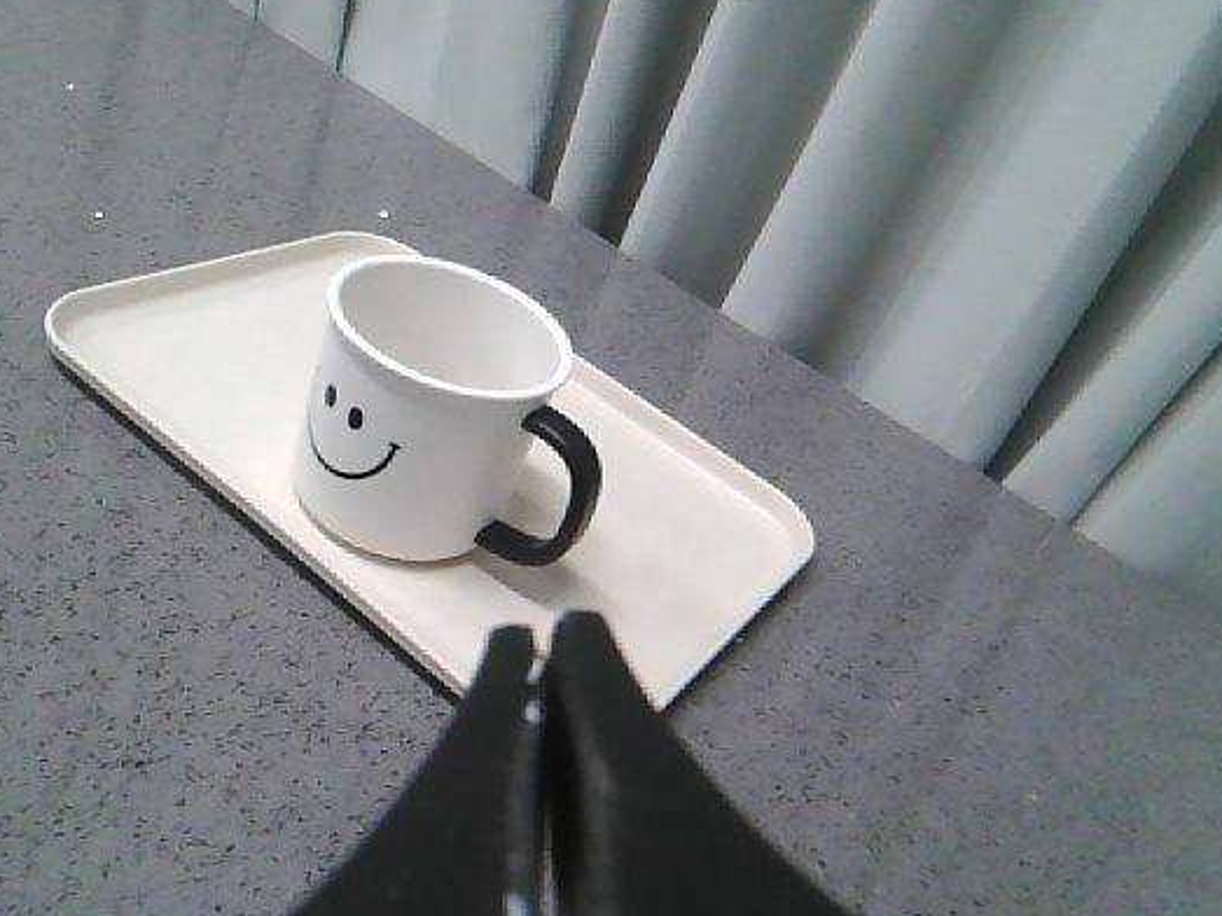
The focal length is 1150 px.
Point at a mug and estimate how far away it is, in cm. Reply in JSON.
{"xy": [431, 494], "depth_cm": 41.2}
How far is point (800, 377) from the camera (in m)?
0.688
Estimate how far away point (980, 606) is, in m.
0.543
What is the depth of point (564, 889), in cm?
9.6
